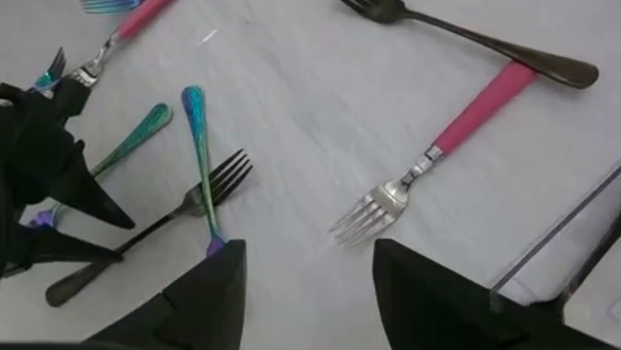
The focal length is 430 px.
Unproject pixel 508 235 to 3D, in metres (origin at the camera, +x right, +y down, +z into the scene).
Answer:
(0.130, 0.040, 0.295)

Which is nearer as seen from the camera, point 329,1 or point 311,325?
point 311,325

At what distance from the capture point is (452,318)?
71 mm

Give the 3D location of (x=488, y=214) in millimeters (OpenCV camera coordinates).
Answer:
(119, 27, 301)

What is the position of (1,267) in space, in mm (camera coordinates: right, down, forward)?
(-174, 52, 222)

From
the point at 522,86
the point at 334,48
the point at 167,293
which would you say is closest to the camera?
the point at 167,293

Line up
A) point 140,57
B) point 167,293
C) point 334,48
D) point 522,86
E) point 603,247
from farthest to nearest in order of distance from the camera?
point 140,57 → point 334,48 → point 522,86 → point 603,247 → point 167,293

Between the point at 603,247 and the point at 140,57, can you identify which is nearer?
the point at 603,247

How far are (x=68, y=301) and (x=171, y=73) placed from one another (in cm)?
21.6

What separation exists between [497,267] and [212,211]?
0.206 metres

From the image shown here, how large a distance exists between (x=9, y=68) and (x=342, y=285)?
15.90 inches

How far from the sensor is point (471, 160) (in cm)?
31.3

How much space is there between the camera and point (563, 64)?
31.0 centimetres

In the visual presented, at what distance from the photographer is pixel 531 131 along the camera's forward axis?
31.2cm

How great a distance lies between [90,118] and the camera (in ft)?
1.252

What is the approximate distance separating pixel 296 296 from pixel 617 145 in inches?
9.30

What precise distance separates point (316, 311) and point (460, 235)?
0.111 meters

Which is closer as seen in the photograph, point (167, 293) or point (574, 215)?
point (167, 293)

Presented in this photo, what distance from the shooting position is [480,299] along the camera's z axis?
74mm

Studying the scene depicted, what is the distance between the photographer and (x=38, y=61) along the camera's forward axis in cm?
41.2

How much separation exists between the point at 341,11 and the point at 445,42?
0.090 meters

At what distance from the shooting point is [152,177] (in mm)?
352

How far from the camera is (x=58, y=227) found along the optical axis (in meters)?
0.353
